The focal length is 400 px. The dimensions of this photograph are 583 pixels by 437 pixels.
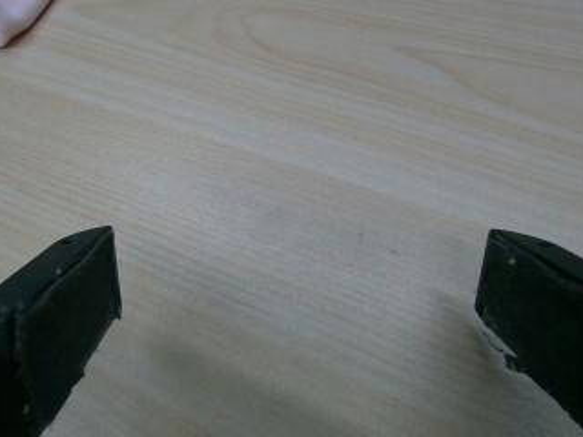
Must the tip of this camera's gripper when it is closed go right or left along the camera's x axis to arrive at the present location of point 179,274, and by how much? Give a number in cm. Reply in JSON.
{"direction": "left", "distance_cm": 3.4}

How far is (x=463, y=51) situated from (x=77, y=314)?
0.542 ft

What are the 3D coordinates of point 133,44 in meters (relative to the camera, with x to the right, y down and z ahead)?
(-0.071, -0.079, 0.173)

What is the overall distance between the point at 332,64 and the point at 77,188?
0.11 metres

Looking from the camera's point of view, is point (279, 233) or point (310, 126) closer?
point (279, 233)

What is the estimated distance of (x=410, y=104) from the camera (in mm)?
150

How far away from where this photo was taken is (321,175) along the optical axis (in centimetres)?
13.5

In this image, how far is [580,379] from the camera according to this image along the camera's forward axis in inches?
2.68

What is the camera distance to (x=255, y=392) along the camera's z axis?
0.334ft

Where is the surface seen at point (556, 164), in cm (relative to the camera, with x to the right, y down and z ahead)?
(8.6, -1.7, 13.5)

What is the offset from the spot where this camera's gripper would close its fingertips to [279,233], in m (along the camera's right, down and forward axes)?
(-0.004, -0.002, 0.012)

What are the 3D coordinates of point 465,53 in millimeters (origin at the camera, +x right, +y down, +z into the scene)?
(69, -66, 162)

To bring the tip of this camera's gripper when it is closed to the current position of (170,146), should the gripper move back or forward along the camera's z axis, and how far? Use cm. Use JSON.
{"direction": "forward", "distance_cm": 3.0}

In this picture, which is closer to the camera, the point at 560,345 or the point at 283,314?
the point at 560,345

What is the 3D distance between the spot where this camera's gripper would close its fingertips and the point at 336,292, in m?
0.02

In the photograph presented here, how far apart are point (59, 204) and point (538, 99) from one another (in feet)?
0.57

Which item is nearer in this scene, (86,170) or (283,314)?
(283,314)

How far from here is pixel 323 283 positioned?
0.12 meters

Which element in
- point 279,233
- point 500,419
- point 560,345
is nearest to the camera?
point 560,345

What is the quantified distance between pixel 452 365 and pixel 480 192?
0.183 feet

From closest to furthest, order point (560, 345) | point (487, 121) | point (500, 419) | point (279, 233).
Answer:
point (560, 345)
point (500, 419)
point (279, 233)
point (487, 121)

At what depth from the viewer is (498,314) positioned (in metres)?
0.09

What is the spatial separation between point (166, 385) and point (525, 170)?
12.8 cm

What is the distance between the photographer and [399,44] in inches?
6.54

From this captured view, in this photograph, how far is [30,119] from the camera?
152 mm

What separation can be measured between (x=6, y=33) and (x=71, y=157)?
0.09m

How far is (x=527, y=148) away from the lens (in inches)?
5.44
